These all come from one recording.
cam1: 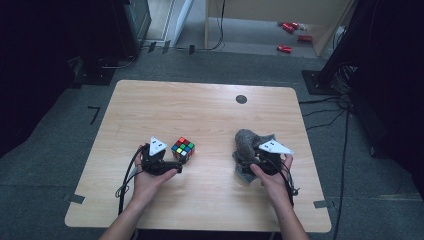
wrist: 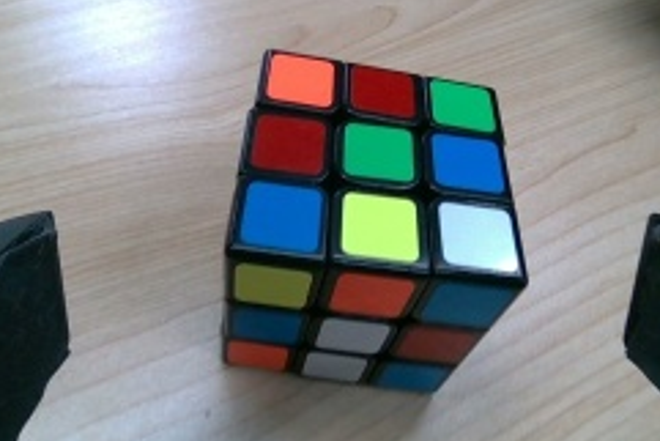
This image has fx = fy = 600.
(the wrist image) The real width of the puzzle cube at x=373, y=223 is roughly 4.9 cm.
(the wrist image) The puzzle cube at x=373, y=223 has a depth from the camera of 10.3 cm.
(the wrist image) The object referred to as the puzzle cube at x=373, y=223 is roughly 7.5 cm long.
